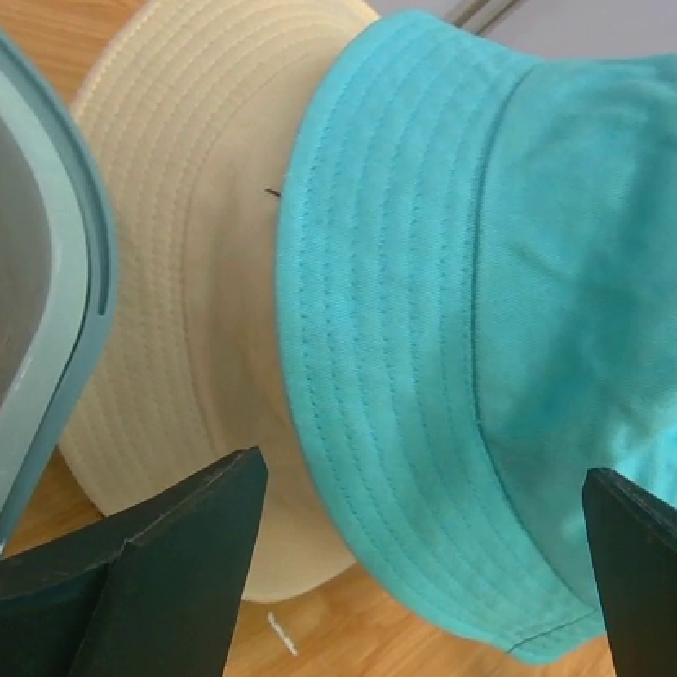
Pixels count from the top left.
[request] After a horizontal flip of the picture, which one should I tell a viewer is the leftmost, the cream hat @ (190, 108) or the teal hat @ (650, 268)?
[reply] the teal hat
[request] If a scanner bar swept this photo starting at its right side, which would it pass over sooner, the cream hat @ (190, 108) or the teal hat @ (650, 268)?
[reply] the teal hat
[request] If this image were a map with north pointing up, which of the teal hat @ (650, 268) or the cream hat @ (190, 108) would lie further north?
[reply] the cream hat
